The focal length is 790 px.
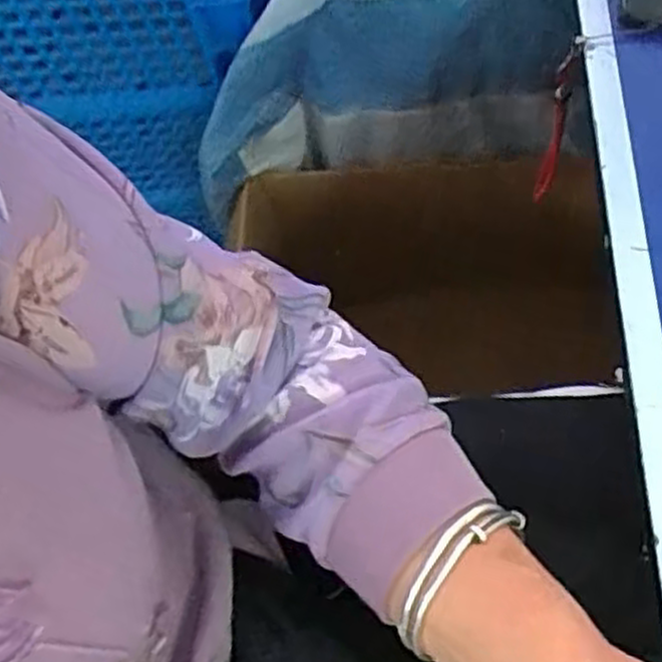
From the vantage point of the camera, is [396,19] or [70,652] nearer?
[70,652]

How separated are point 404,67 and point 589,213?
0.960 ft

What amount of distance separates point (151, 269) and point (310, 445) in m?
0.104

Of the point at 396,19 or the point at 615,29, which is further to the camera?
the point at 396,19

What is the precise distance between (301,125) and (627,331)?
39.7cm

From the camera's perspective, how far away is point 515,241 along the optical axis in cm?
89.2

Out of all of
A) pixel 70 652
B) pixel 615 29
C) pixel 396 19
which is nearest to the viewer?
pixel 70 652

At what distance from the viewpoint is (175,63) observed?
629mm

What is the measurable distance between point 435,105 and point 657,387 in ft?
1.204

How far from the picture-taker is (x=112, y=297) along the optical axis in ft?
1.003

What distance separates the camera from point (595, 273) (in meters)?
0.849

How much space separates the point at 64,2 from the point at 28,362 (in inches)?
16.03

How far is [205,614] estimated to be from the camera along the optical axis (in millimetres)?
383

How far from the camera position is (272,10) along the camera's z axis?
56.6 cm

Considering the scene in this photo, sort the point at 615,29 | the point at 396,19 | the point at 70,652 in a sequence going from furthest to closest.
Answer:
the point at 396,19
the point at 615,29
the point at 70,652

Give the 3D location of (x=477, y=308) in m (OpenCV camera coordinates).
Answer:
(0.187, -0.029, 0.978)

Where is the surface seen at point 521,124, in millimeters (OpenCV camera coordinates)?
(168, -183, 669)

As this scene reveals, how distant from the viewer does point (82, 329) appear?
29.7 centimetres

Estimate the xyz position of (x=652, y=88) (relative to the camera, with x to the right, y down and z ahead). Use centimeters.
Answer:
(19.1, -14.5, 43.6)

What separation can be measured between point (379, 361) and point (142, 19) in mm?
357

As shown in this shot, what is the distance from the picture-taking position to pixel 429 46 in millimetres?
596

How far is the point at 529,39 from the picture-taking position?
1.955 feet
